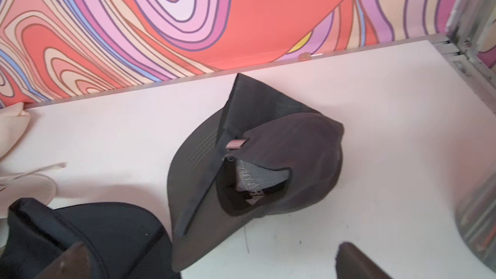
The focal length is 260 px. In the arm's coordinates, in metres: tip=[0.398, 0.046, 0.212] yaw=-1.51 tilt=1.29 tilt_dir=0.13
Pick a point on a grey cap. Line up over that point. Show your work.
Grey cap: at (256, 164)
Going straight down, the gripper lands: below the image
Gap right in the image ~ 0.015 m
Gap up in the image ~ 0.098 m
Image right, in the arm's axes = (cos(yaw), sin(yaw)) = (cos(-1.51), sin(-1.51)) = (0.061, -0.998)
Image up, in the arm's axes = (-sin(yaw), cos(yaw)) = (0.998, 0.061)
Move = gap right * image right + gap up * image up = 0.015 * (0.061, -0.998) + 0.098 * (0.998, 0.061) = (0.099, -0.009) m
Target = tip + move = (0.398, 0.046) + (0.099, -0.009) = (0.497, 0.037) m
Distance to move = sqrt(0.099**2 + (-0.009)**2) = 0.099 m
Lined up already (within 0.02 m)? 0.099 >= 0.02, so no
